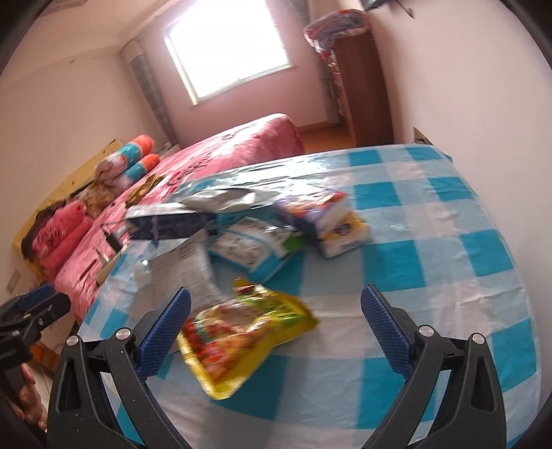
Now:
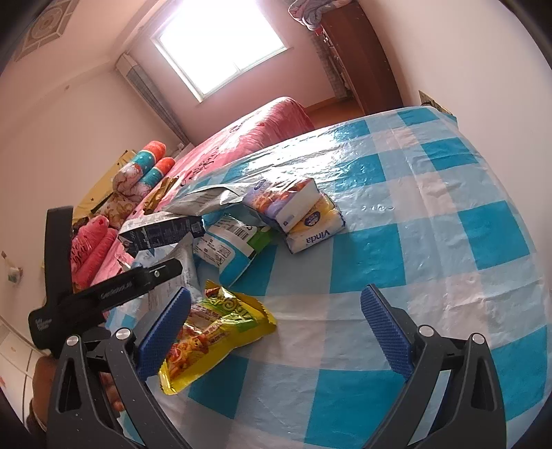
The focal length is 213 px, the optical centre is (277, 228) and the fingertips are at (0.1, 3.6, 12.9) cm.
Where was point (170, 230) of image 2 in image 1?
[183, 223]
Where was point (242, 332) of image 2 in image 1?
[285, 329]
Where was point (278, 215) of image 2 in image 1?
[318, 221]
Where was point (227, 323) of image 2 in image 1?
[273, 319]
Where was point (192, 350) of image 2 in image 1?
[240, 347]
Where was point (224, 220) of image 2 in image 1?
[248, 221]
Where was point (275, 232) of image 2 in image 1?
[306, 238]
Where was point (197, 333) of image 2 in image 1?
[237, 330]
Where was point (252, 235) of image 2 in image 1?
[286, 238]
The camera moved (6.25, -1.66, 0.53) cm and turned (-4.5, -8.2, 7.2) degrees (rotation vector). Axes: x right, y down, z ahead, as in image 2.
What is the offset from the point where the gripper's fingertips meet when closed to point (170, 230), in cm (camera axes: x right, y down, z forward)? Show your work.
Match in image 1: (183, 223)
Lens distortion: too large to triangulate
Estimated depth ≈ 27.3 cm
Right of the camera ≈ -15.1 cm
Down from the camera ≈ 0.3 cm
Offset = (right, down, depth) − fingertips = (-15.1, 0.3, 27.3) − (0.1, 3.6, 12.9) = (-15.2, -3.3, 14.4) cm
Between the fingers? no
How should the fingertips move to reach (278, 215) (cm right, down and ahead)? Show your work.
Match in image 1: (318, 221)
Lens distortion: small
Corrected for the turn = (318, 221) rotated by (4.5, 8.2, -7.2) degrees = (349, 196)
Shift in x = 349 − 278 = 71 px
Pixels from centre = 349 − 277 = 72 px
Depth = (focal length × move right − pixels from centre × move ahead) / shift = (213 × 6.25 − 72 × 0.53) / 71 = (1331.25 − 38.16) / 71 = 1293.09 / 71 = 18.2 cm
Right of the camera = (x − centre x) × depth / focal length = (278 − 277) × 18.2 / 213 = 0.1 cm
Down from the camera = (y − centre y) × depth / focal length = (215 − 228) × 18.2 / 213 = -1.1 cm
Offset = (right, down, depth) − fingertips = (0.1, -1.1, 18.2) − (0.1, 3.6, 12.9) = (0.0, -4.7, 5.3) cm
Between the fingers? no
